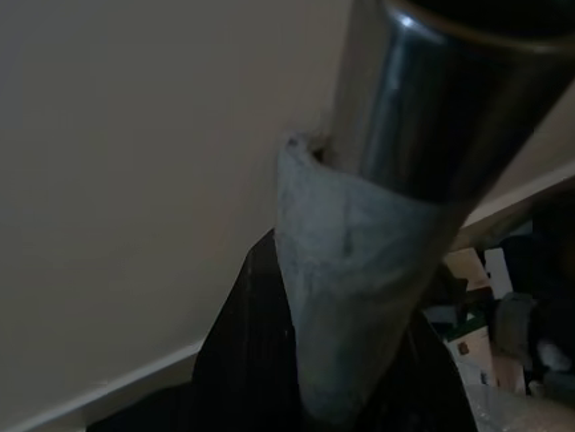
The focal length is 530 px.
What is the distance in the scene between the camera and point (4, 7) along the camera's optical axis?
0.333 meters

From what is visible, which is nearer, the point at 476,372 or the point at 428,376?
the point at 428,376

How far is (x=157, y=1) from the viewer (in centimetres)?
35.9

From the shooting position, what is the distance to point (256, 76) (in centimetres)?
42.7

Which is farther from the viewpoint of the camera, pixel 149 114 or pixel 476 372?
pixel 476 372

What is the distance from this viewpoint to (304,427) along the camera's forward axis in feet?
0.222

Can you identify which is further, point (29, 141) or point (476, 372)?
point (476, 372)

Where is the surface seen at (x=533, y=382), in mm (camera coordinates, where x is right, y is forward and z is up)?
(278, 615, -188)

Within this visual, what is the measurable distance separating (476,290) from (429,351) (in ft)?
2.071

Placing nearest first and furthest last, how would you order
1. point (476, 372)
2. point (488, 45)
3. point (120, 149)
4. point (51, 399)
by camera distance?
point (488, 45) < point (120, 149) < point (476, 372) < point (51, 399)

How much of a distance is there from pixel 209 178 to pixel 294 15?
0.175 meters

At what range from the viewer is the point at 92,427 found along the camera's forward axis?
857mm

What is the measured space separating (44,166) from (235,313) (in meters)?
0.421

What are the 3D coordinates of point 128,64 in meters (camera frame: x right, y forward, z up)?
(-0.117, 0.389, 0.111)

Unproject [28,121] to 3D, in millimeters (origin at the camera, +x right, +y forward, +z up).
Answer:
(-198, 404, 72)

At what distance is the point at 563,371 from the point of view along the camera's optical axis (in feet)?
1.968

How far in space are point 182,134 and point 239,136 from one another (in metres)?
0.050

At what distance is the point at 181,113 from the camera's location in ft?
1.430

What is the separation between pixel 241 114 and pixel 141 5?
0.127m

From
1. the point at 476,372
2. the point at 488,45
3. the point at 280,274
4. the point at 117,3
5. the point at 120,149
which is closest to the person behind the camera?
the point at 488,45

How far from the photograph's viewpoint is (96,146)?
0.439m

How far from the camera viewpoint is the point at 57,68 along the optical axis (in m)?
0.377

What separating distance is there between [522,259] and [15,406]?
0.736 m
